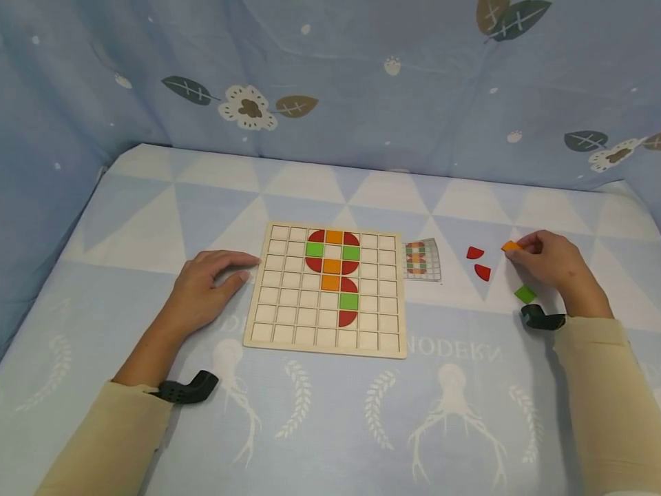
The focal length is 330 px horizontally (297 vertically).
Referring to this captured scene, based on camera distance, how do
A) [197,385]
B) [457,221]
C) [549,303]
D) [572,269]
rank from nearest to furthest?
[197,385], [572,269], [549,303], [457,221]

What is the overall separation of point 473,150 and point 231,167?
16.72 inches

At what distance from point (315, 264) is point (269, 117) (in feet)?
0.887

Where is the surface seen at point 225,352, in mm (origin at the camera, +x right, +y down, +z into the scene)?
(-140, 155, 430)

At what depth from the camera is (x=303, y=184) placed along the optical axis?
1.909 feet

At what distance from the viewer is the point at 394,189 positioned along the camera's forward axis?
1.976ft

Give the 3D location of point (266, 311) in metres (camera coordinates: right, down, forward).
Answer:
(-0.091, 0.099, 0.459)

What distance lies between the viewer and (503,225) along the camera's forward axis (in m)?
0.591

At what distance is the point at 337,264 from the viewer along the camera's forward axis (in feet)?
1.663

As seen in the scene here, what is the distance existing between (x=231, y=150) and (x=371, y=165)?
10.22 inches

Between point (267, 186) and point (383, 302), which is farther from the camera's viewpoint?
point (267, 186)

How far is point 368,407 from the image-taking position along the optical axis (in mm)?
415

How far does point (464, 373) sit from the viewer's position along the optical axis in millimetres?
449

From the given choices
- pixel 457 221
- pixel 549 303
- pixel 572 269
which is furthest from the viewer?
pixel 457 221

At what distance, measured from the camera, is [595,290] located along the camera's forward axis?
42.6 centimetres

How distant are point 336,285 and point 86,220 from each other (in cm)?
41.1

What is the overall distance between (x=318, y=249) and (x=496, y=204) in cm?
36.0

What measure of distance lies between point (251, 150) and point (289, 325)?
0.359m

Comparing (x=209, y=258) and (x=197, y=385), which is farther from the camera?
(x=209, y=258)

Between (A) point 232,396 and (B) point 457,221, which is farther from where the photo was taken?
(B) point 457,221

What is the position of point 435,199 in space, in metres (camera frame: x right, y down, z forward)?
(0.193, -0.098, 0.602)

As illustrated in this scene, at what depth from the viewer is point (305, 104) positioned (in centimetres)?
48.9

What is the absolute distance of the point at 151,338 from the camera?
37.7 cm
